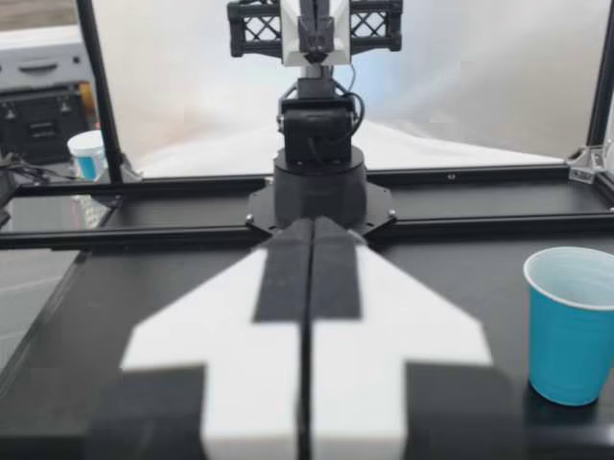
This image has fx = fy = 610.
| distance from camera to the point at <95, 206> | 926 mm |
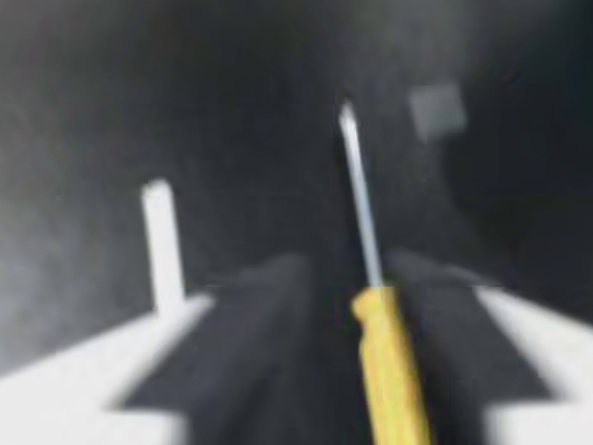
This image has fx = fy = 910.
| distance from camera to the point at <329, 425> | 308 mm |
